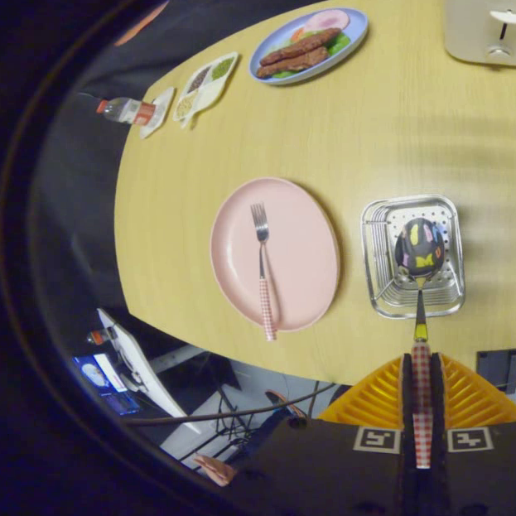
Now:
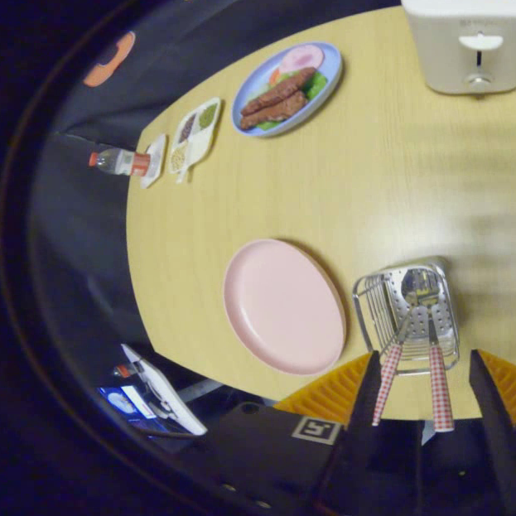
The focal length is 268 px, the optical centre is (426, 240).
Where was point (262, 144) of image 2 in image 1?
[275, 91]
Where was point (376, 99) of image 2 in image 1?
[397, 61]
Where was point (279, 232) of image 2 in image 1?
[281, 173]
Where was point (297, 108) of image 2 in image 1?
[319, 60]
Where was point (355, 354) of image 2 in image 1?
[347, 308]
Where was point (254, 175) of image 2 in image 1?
[263, 121]
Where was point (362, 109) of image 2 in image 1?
[382, 68]
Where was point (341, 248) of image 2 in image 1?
[344, 193]
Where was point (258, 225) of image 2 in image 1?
[259, 170]
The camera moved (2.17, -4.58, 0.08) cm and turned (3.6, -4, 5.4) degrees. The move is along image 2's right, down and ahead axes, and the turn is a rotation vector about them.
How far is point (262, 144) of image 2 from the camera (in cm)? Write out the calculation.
In image 1: (275, 91)
Lens distortion: too large to triangulate
Depth ≈ 32.3 cm
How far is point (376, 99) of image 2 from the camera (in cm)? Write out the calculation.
In image 1: (397, 61)
Lens distortion: too large to triangulate
Depth ≈ 30.4 cm
